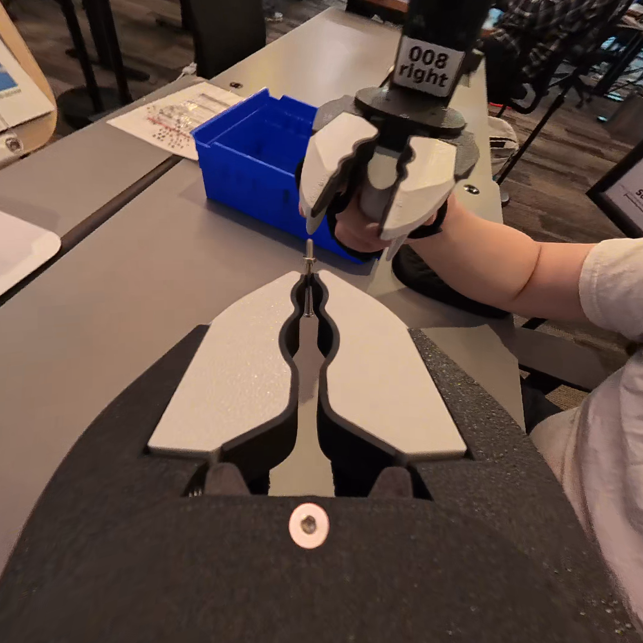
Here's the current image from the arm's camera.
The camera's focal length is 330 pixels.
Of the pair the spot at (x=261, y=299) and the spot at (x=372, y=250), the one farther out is the spot at (x=372, y=250).
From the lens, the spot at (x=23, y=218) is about 0.40 metres away.
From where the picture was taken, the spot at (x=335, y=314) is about 0.10 metres away.
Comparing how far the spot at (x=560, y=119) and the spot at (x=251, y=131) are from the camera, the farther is the spot at (x=560, y=119).
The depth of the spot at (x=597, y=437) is 0.38 metres.
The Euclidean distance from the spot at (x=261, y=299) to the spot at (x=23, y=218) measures 0.48 metres.
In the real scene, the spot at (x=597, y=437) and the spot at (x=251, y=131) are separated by 0.64 metres, point to point.
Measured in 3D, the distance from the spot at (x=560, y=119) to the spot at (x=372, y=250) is 4.27 metres.
